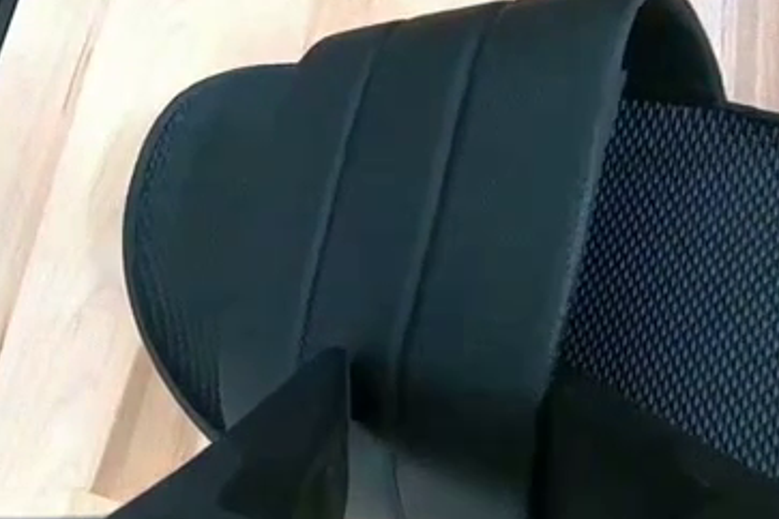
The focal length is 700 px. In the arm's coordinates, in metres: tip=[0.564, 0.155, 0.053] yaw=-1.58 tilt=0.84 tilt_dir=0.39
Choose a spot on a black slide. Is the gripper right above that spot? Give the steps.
Black slide: pixel (481, 200)
Where the gripper would land: (439, 374)
Error right in the picture ≈ 0.011 m
Error up in the picture ≈ 0.024 m
Picture right, in the arm's axes = (cos(yaw), sin(yaw)) = (cos(-1.58), sin(-1.58)) = (-0.009, -1.000)
Picture up, in the arm's axes = (-sin(yaw), cos(yaw)) = (1.000, -0.009)
Move = error right · picture right + error up · picture up = 0.011 · (-0.009, -1.000) + 0.024 · (1.000, -0.009) = (0.024, -0.011) m
Target = tip + move = (0.564, 0.155) + (0.024, -0.011) = (0.588, 0.144) m
Distance to move = √(0.024² + (-0.011)²) = 0.026 m
Lined up (within 0.02 m)? 0.026 ≥ 0.02, so no
